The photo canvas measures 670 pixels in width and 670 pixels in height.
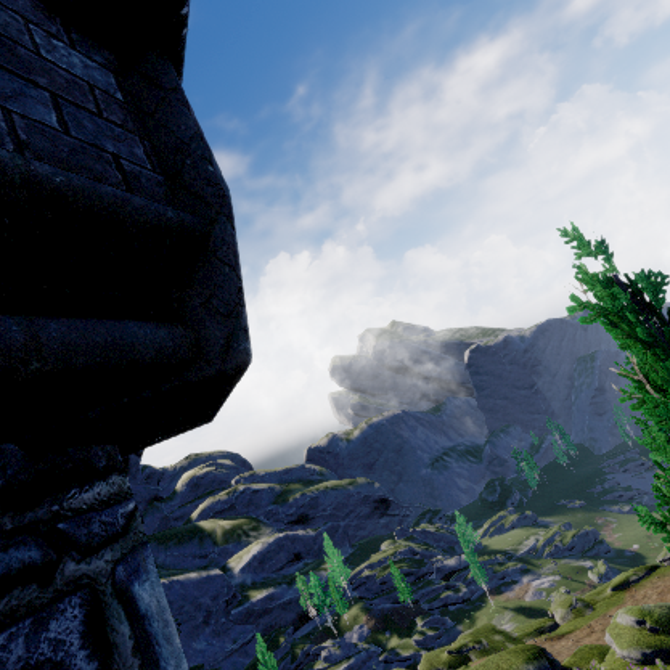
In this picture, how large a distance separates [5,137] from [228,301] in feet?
2.56

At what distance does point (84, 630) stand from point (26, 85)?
145 centimetres

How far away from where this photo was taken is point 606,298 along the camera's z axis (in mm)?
4820

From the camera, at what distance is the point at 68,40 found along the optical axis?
1.60 meters

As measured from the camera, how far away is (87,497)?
1.51 meters

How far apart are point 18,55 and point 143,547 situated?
1.56 m

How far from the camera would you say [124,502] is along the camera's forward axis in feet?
5.67

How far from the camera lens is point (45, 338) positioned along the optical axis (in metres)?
1.08

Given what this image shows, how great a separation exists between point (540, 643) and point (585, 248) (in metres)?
63.2

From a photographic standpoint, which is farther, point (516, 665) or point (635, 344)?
point (516, 665)

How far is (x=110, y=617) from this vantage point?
143 centimetres

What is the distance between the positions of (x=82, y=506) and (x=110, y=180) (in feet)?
3.11

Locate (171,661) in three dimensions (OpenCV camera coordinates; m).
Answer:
(-0.50, 0.97, 1.63)

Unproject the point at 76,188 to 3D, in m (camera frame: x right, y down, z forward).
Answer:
(-0.64, -0.36, 1.20)

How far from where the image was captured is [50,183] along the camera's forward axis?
1.13m

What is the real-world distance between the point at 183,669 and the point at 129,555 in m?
0.40

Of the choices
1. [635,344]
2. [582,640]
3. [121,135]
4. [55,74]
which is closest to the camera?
[55,74]

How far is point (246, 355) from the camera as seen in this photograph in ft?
5.41

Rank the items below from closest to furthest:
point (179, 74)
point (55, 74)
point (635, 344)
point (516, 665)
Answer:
point (55, 74), point (179, 74), point (635, 344), point (516, 665)

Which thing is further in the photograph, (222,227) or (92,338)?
(222,227)

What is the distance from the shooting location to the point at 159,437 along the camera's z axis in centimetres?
215

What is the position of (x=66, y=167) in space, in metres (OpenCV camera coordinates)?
(-0.72, -0.45, 1.30)

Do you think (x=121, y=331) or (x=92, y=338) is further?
(x=121, y=331)
